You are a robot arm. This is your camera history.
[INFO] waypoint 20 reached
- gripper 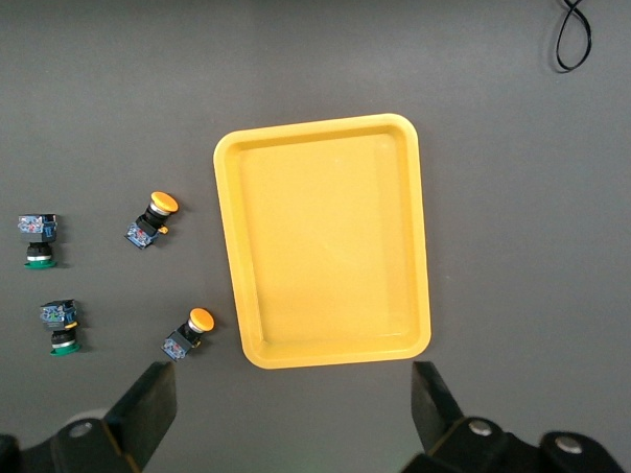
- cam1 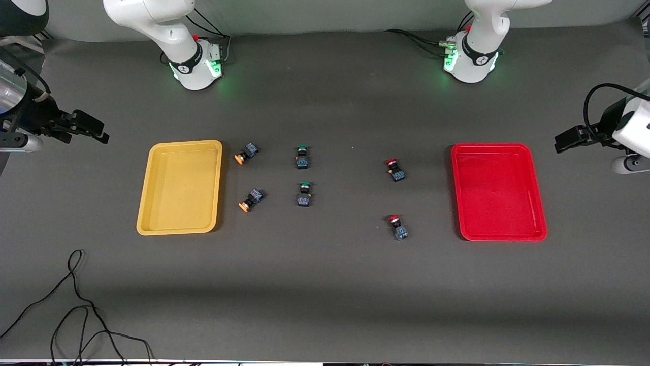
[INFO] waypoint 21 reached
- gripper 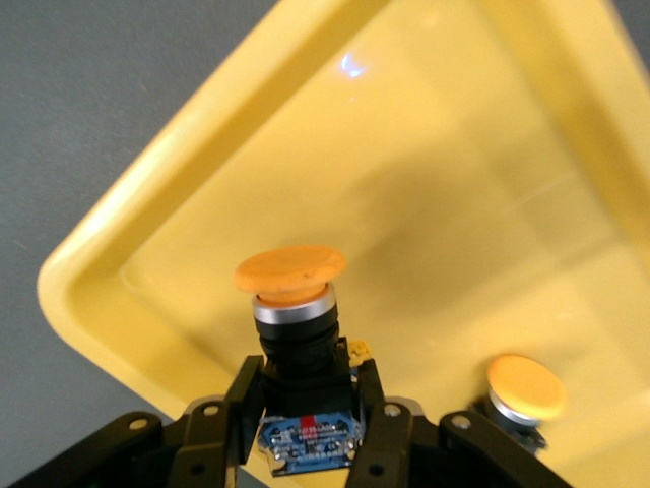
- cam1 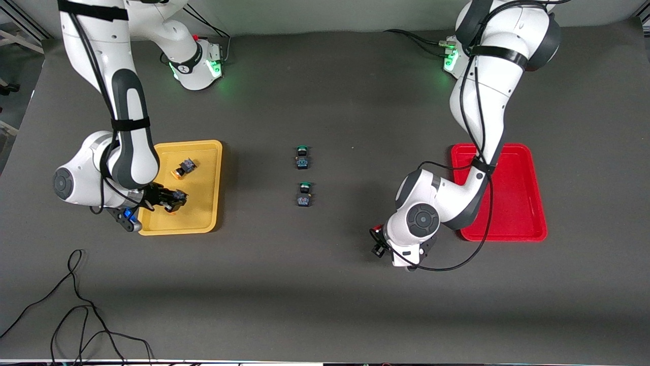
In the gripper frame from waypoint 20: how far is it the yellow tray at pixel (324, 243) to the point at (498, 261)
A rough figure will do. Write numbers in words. two hundred forty-five millimetres
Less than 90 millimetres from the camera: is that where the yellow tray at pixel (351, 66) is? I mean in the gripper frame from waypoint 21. no
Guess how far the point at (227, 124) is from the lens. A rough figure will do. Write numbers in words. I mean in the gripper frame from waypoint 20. five hundred forty-seven millimetres
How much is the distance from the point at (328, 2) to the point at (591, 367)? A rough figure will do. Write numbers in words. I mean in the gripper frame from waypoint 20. six hundred twenty-seven millimetres
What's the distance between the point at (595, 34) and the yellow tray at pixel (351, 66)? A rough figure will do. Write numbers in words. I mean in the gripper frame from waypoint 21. eighty-seven millimetres
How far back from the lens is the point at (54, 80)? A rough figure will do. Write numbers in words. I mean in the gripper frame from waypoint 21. one hundred seventy-four millimetres
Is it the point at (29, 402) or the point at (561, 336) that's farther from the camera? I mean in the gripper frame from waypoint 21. the point at (29, 402)
